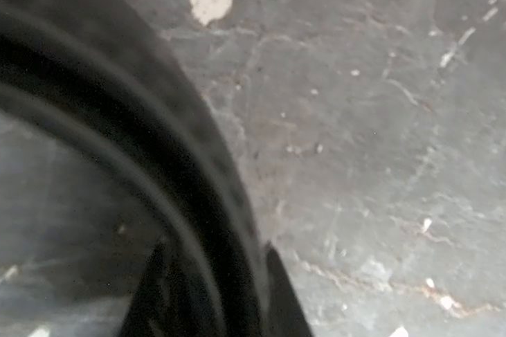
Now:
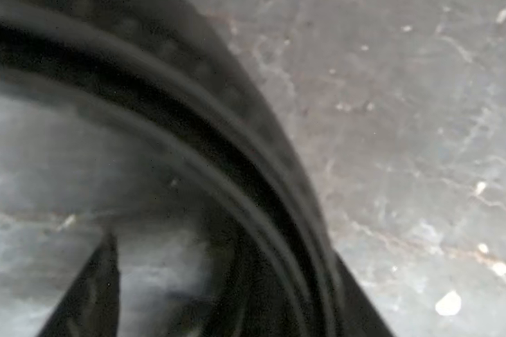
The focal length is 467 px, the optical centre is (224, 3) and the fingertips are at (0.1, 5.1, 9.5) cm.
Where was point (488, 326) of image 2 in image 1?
out of view
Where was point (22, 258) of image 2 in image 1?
out of view
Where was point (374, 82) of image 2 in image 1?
[324, 124]
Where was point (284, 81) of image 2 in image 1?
[235, 125]
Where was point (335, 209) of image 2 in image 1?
[286, 249]
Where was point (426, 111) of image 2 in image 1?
[374, 151]
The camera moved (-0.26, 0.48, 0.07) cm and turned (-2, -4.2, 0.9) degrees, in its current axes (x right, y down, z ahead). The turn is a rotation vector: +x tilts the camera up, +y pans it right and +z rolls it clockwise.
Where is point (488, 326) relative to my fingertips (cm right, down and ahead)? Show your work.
Same point in image 1: out of view, so can't triangulate
Depth by eye ≈ 13.6 cm
Right of the camera ≈ 7.7 cm
Down from the camera ≈ 8.8 cm
Offset = (right, down, depth) − fingertips = (7.7, 8.8, 13.6) − (0.1, 5.1, 9.5) = (7.6, 3.7, 4.1) cm
If I closed now, would that point be between the fingertips? no
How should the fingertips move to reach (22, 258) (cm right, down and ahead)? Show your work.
Same point in image 1: out of view, so can't triangulate
Depth by eye ≈ 8.8 cm
Right of the camera ≈ -3.8 cm
Down from the camera ≈ 4.5 cm
Offset = (right, down, depth) − fingertips = (-3.8, 4.5, 8.8) − (0.1, 5.1, 9.5) = (-3.9, -0.6, -0.7) cm
If I closed now, would that point be between the fingertips? maybe
